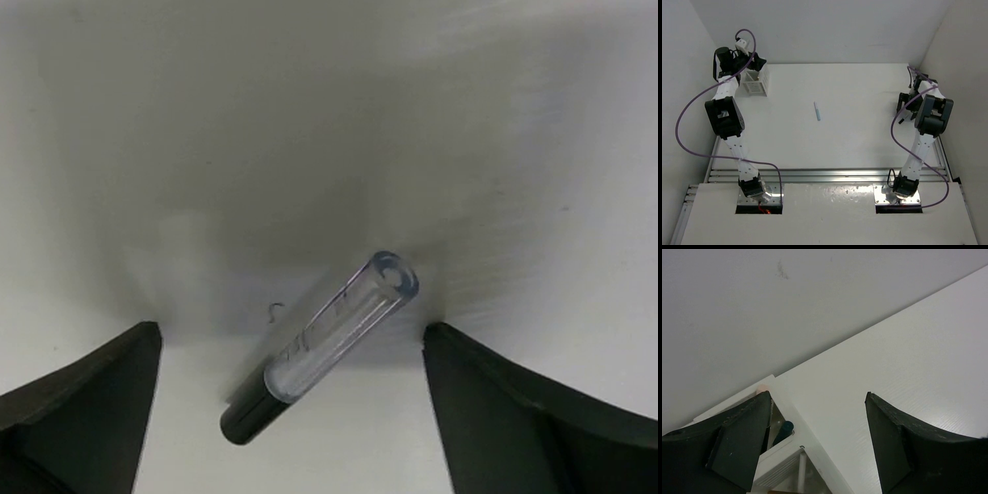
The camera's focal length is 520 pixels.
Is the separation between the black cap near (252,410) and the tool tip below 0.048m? Yes
